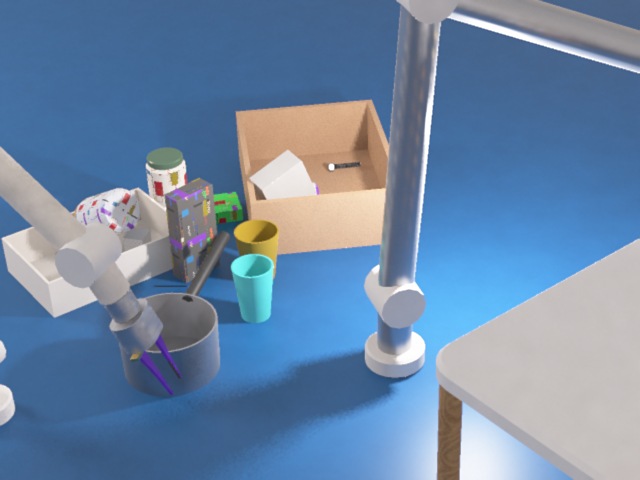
Straight-line distance, the pot at (180, 332) to the jar at (110, 210), in centimetres?
29 cm.
Quick check: how far is the box at (283, 179) from the cup at (253, 286), in centimetres?
31 cm.
the depth at the pot at (180, 332), in centimetres?
218 cm.
Taking depth into account, what's the distance between the spot at (501, 380) and the spot at (175, 337), in centimetres?
96 cm.
What's the camera's distance to the jar at (110, 210), in centimetres?
230 cm.
From the camera, how far is the cup at (253, 286), in centimetres?
216 cm.
